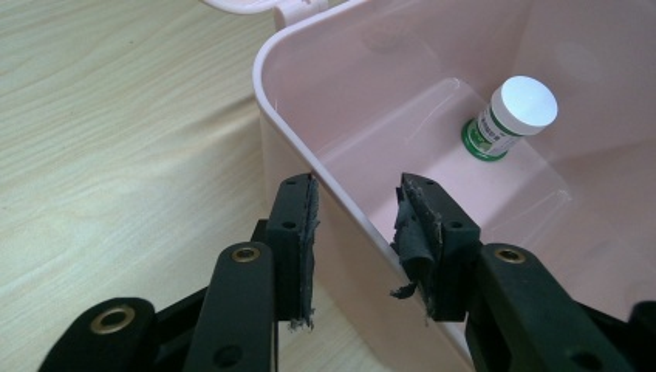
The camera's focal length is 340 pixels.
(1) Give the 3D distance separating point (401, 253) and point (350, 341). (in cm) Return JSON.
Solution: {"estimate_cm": 14.2}
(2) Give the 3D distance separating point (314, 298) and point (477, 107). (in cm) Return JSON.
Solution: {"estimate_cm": 20.5}
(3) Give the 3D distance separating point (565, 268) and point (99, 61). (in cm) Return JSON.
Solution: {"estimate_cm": 37.2}
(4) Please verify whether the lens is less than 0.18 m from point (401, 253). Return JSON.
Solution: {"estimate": true}
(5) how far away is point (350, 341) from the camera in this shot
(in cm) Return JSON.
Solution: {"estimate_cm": 20.0}
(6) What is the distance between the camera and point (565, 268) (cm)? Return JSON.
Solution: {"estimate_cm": 23.9}
